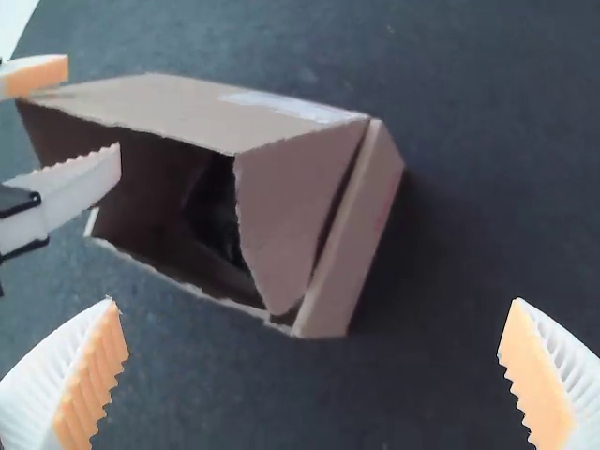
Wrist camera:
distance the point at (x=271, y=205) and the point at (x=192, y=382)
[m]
0.218 m
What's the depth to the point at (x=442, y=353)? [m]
0.326 m
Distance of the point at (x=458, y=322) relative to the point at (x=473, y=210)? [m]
0.077 m
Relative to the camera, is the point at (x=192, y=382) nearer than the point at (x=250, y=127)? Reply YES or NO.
NO
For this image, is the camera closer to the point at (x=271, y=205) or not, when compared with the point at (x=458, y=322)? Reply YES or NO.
YES
